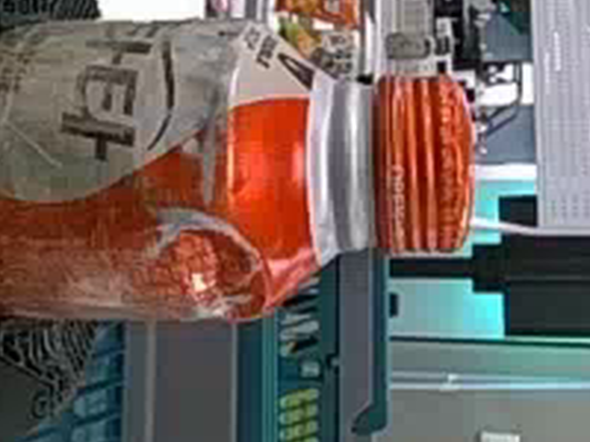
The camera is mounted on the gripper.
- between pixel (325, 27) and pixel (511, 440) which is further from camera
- pixel (511, 440)
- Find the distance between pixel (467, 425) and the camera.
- about 2.17 m
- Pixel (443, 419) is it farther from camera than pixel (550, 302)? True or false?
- true
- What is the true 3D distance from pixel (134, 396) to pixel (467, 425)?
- about 2.11 m
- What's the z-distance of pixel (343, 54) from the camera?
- about 1.59 m
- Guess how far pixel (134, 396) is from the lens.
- about 0.26 m
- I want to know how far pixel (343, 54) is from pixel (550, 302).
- about 0.78 m
